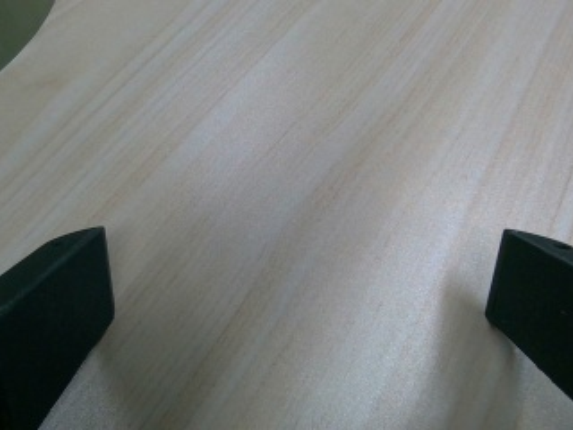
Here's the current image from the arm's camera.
Q1. Distance, the surface at <283, 212> to the surface at <489, 101>?
(A) 8.1 cm
(B) 5.1 cm
A1. (A) 8.1 cm

Q2. Along the viewing direction, how far away is the surface at <294, 189>?
(A) 20.3 cm
(B) 11.2 cm
A2. (B) 11.2 cm

Q3. how far is it the surface at <294, 189> to the surface at <364, 171>
(A) 3.9 cm
(B) 2.2 cm
A3. (B) 2.2 cm

Q4. Would you say the surface at <529, 294> is behind the surface at <489, 101>, depth-wise, from the camera's view?
(A) No
(B) Yes
A4. (A) No

